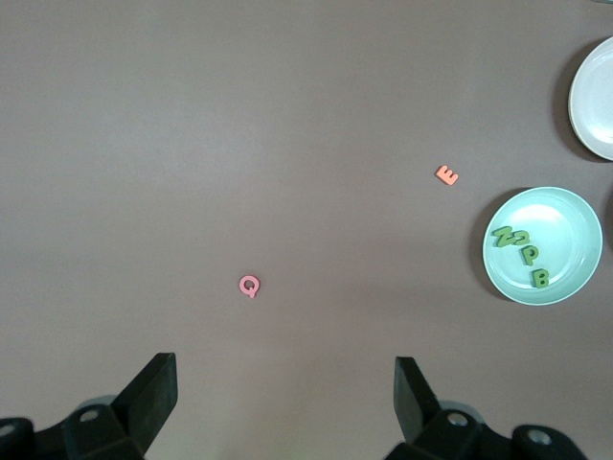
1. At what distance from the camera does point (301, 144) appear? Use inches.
Estimated at 23.9 inches.
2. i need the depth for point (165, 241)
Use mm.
Depth: 626 millimetres.
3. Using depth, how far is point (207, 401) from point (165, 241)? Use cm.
The distance is about 29.8 centimetres.
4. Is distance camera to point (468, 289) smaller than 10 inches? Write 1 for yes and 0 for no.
0
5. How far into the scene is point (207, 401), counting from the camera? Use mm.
Depth: 665 millimetres.
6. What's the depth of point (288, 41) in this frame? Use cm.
Depth: 58.6 centimetres.
